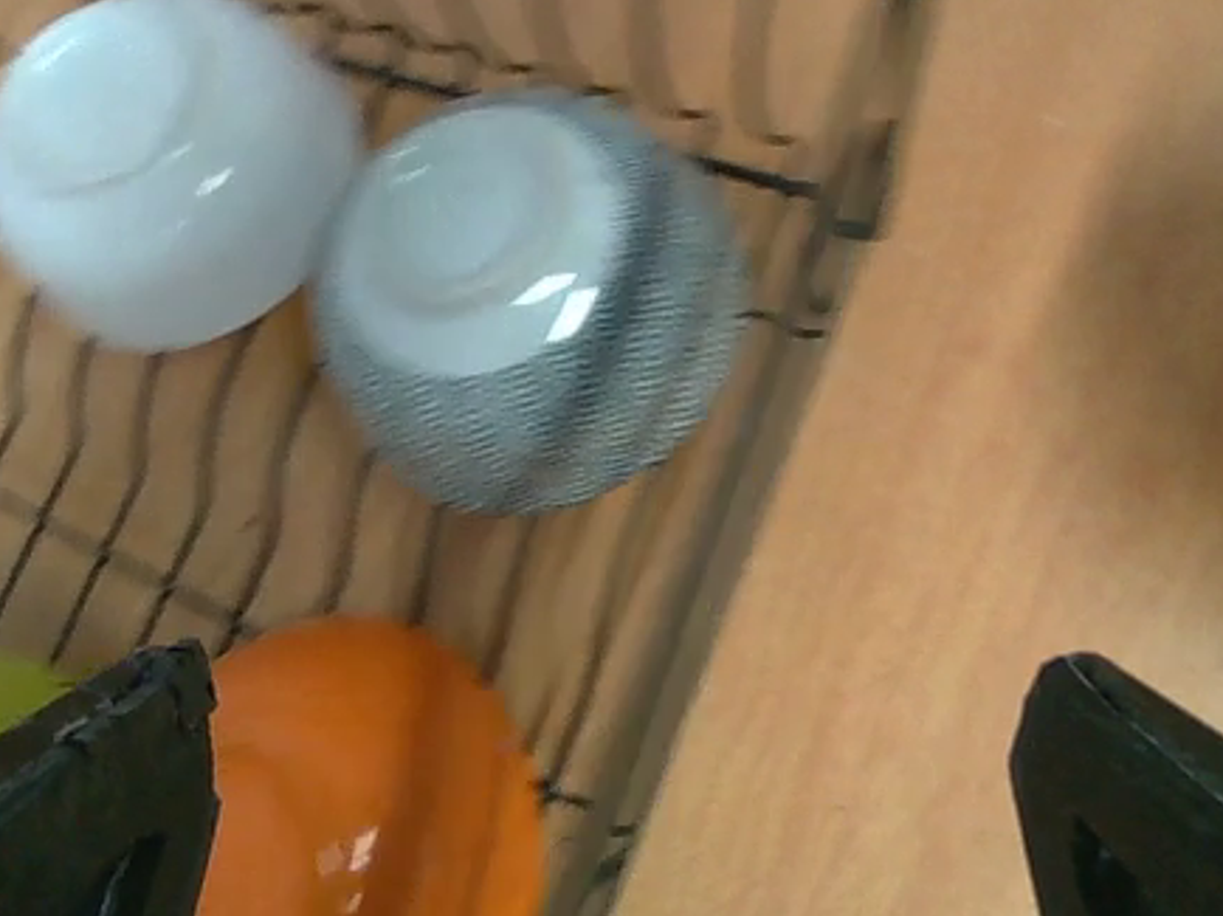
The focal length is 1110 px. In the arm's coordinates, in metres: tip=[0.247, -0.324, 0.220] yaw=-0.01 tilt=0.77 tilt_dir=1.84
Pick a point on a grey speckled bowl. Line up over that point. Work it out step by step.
Grey speckled bowl: at (528, 302)
Spot straight below the gripper: (820, 667)
Offset right in the image ~ -0.054 m
Offset up in the image ~ 0.077 m
Image right, in the arm's axes = (cos(yaw), sin(yaw)) = (cos(-0.01), sin(-0.01)) = (1.000, -0.010)
Image up, in the arm's axes = (-sin(yaw), cos(yaw)) = (0.010, 1.000)
Move = offset right * image right + offset up * image up = -0.054 * (1.000, -0.010) + 0.077 * (0.010, 1.000) = (-0.053, 0.078) m
New position = tip + move = (0.247, -0.324) + (-0.053, 0.078) = (0.194, -0.246) m
Distance to move = sqrt((-0.053)**2 + 0.078**2) = 0.094 m
Lined up before moving (within 0.02 m)? 0.094 >= 0.02, so no
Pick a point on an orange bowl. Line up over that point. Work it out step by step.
Orange bowl: at (356, 838)
Spot straight below the gripper: (820, 667)
Offset right in the image ~ -0.093 m
Offset up in the image ~ -0.035 m
Image right, in the arm's axes = (cos(yaw), sin(yaw)) = (cos(-0.01), sin(-0.01)) = (1.000, -0.010)
Image up, in the arm's axes = (-sin(yaw), cos(yaw)) = (0.010, 1.000)
Move = offset right * image right + offset up * image up = -0.093 * (1.000, -0.010) + (-0.035) * (0.010, 1.000) = (-0.093, -0.034) m
New position = tip + move = (0.247, -0.324) + (-0.093, -0.034) = (0.154, -0.358) m
Distance to move = sqrt((-0.093)**2 + (-0.034)**2) = 0.099 m
Lined up before moving (within 0.02 m)? 0.099 >= 0.02, so no
